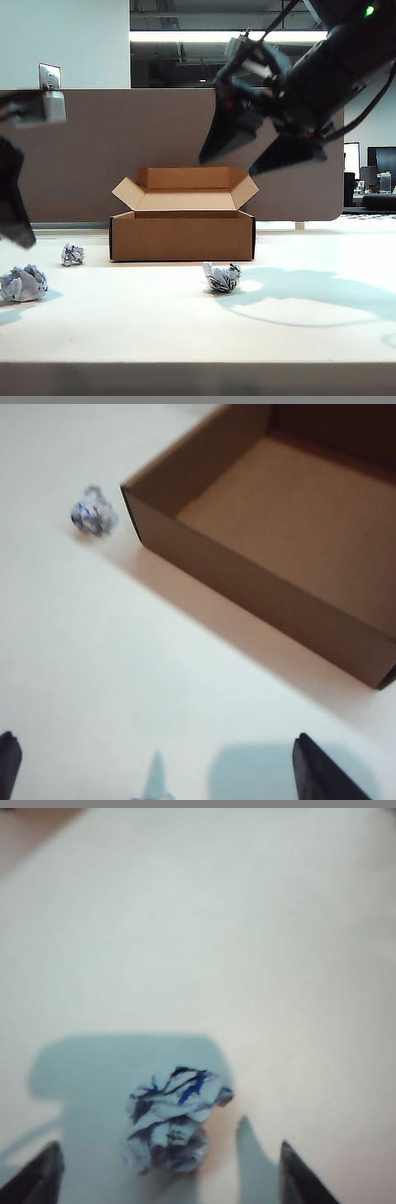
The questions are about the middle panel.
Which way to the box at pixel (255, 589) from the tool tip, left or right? right
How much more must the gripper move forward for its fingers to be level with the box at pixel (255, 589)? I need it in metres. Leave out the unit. 0.139
